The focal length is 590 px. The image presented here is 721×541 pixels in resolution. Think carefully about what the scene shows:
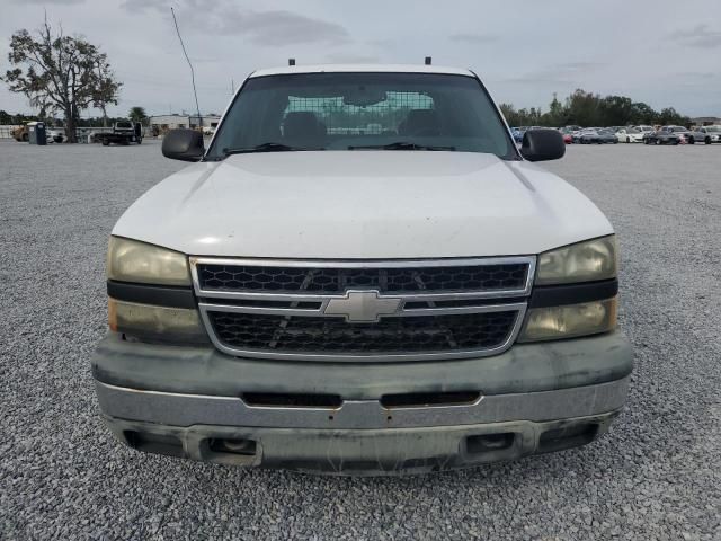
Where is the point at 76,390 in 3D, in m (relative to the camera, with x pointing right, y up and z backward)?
(-1.54, -0.65, -3.17)

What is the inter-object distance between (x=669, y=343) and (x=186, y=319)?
321 centimetres

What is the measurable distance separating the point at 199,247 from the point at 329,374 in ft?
1.96

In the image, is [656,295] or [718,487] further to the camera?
[656,295]

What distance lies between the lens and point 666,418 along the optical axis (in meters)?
2.84

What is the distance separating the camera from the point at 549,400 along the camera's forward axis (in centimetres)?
191

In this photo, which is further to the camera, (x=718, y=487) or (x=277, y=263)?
(x=718, y=487)

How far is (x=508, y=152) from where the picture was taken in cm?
311

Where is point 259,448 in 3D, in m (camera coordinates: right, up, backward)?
(-0.33, -0.58, -1.92)

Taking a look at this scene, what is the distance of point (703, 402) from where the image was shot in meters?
3.00

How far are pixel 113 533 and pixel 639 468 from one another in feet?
6.82

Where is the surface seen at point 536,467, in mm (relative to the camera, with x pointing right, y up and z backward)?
(739, -823, -2451)

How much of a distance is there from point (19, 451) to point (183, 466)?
0.76 m

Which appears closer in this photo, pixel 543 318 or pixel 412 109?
pixel 543 318

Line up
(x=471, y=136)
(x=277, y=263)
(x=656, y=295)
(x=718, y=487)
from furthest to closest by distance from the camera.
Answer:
(x=656, y=295) → (x=471, y=136) → (x=718, y=487) → (x=277, y=263)

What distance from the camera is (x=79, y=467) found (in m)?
2.47

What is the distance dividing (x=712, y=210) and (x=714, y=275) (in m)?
4.81

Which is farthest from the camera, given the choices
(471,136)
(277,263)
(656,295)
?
(656,295)

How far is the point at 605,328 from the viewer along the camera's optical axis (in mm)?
2084

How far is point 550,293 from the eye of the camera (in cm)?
198

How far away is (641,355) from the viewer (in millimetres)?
3590

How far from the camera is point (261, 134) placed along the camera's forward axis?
3.33 m

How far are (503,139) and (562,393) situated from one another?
5.70ft
